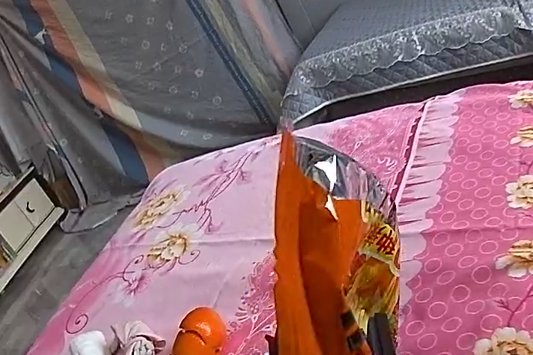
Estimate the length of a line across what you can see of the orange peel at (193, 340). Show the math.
Real span ≈ 4.5 cm
Edges: (176, 332), (222, 354)
Span in the image = sqrt((222 - 176)^2 + (354 - 332)^2) = 51 px
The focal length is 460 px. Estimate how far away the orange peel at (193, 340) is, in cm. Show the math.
Depth = focal length * real span / span in the image = 460 * 4.5 / 51 = 40.6 cm
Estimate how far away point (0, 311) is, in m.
2.246
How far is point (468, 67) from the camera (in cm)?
136.6
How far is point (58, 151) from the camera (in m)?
2.549
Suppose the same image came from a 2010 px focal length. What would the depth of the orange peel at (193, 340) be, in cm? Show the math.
Depth = focal length * real span / span in the image = 2010 * 4.5 / 51 = 177.4 cm
